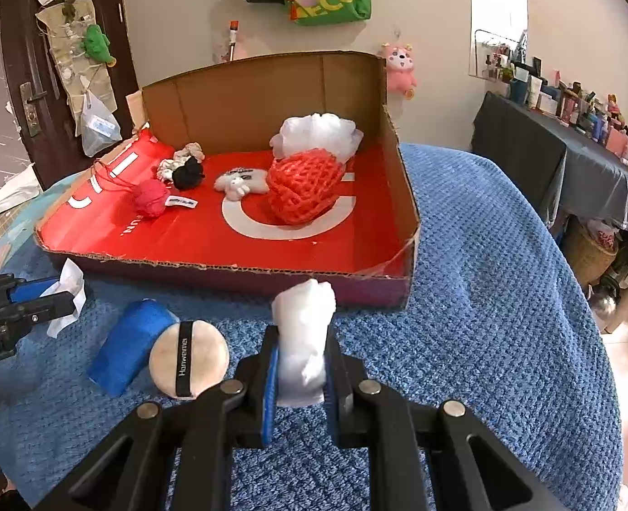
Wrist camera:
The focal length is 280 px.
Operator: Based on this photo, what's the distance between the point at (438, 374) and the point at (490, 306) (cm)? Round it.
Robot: 7 cm.
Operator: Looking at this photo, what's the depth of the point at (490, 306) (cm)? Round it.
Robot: 17 cm.
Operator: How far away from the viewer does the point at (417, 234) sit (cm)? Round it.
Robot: 13 cm.
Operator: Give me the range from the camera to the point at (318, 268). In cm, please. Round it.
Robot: 21 cm.
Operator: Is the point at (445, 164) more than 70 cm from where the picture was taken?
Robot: No.
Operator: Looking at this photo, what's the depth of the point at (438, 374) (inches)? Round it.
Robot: 6 in.
